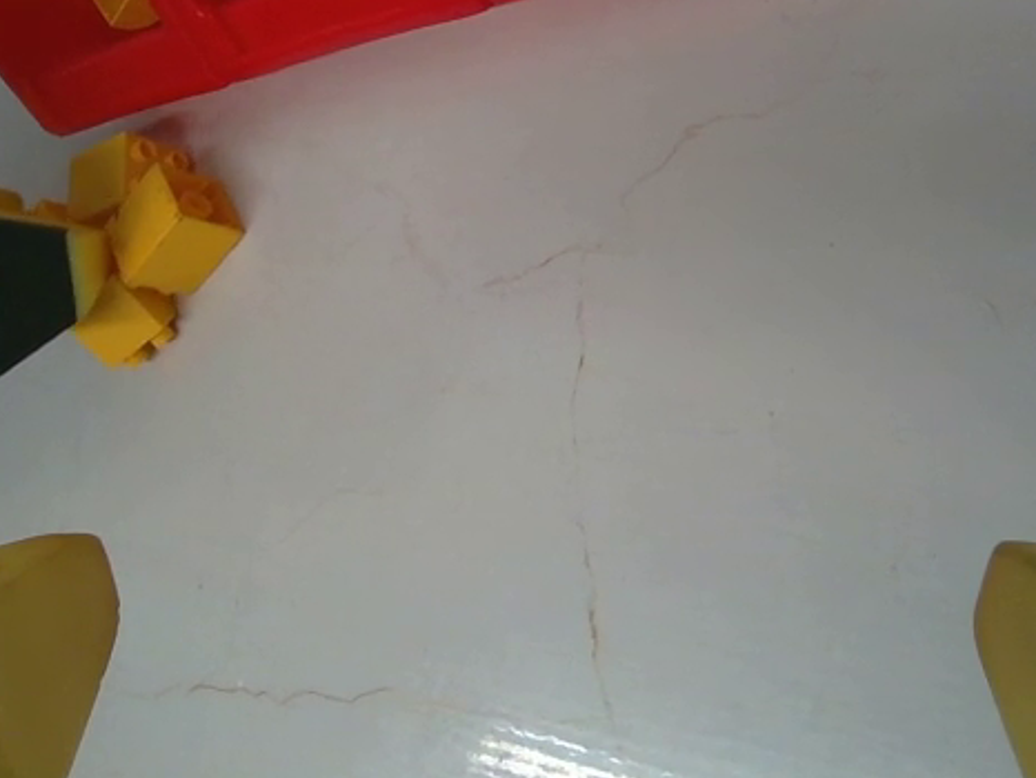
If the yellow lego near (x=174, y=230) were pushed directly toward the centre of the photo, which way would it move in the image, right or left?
right

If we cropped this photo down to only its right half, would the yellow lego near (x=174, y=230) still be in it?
no

